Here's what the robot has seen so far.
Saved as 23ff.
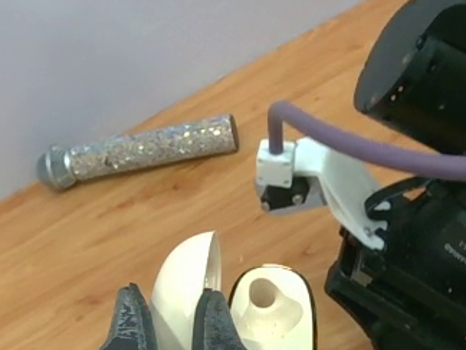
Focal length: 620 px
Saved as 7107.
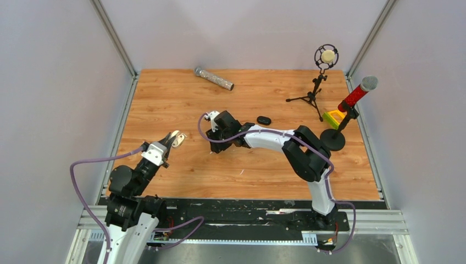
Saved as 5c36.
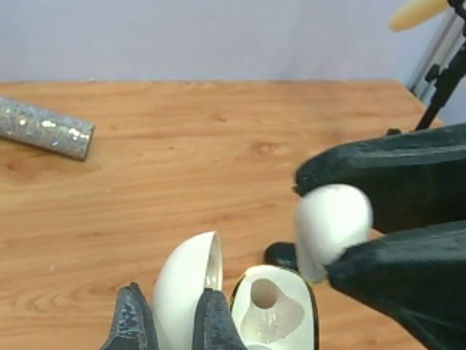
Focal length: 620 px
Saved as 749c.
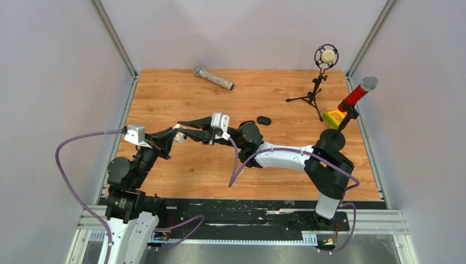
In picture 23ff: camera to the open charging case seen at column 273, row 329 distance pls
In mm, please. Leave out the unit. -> 156
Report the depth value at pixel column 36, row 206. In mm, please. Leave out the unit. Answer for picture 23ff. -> 701
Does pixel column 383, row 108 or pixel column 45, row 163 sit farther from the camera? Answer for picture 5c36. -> pixel column 383, row 108
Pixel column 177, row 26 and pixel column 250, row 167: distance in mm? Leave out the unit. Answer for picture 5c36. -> 206
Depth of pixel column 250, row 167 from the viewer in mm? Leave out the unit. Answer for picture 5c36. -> 745
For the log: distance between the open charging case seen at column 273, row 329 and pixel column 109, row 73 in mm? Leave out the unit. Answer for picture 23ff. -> 620
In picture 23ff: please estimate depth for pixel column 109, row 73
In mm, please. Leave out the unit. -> 735
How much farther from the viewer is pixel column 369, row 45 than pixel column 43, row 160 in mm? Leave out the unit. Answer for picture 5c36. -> 353
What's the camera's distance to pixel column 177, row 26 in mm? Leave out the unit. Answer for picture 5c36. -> 797
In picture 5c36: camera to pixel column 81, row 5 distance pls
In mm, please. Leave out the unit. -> 713
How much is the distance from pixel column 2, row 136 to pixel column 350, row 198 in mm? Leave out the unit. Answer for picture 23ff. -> 498
